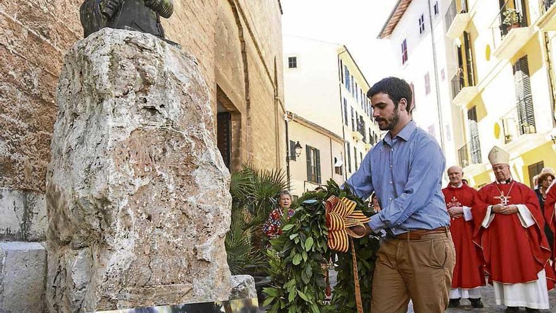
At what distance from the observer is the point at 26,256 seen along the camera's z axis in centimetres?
364

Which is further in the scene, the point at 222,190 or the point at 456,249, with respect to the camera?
the point at 456,249

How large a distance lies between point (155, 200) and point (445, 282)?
1.73 m

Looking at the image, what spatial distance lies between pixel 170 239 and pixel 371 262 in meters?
1.24

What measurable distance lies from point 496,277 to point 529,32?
439 inches

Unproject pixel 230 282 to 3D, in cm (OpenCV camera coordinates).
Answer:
(-32, 84, 344)

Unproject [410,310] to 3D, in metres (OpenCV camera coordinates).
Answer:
(1.60, 1.85, 6.22)

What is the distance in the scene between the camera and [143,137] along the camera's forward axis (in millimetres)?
3094

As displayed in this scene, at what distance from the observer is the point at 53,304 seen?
328cm

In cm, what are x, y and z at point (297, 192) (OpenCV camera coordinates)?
(100, 181, 2594)

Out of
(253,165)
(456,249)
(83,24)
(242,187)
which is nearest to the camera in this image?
(83,24)

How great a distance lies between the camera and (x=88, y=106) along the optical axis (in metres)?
3.22

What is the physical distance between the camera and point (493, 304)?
7195 millimetres

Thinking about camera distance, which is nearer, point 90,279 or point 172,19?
point 90,279

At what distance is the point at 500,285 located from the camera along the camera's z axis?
6.64 metres

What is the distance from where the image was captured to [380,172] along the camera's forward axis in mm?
3211

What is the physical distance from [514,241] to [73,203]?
5.55 meters

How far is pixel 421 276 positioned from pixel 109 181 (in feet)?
5.93

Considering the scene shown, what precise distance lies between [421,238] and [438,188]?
31 centimetres

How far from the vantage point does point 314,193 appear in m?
3.29

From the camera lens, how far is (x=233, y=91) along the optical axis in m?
12.2

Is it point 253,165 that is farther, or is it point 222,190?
point 253,165

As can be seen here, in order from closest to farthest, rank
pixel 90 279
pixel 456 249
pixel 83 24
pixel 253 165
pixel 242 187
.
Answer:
pixel 90 279 < pixel 83 24 < pixel 456 249 < pixel 242 187 < pixel 253 165
